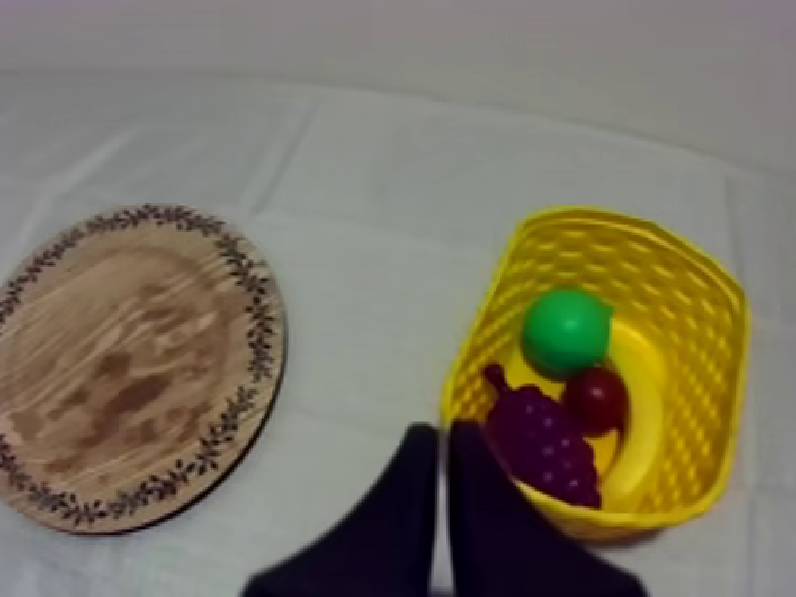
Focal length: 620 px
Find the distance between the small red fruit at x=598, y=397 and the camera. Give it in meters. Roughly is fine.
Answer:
0.42 m
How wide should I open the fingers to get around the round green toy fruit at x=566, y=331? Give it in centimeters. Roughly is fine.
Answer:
6 cm
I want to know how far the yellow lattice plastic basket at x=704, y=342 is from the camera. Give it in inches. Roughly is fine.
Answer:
17 in
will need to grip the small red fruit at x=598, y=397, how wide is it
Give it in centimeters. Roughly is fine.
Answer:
4 cm
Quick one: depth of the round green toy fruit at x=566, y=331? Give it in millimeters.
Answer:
425 mm
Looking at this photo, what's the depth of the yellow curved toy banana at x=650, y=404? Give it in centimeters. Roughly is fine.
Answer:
45 cm
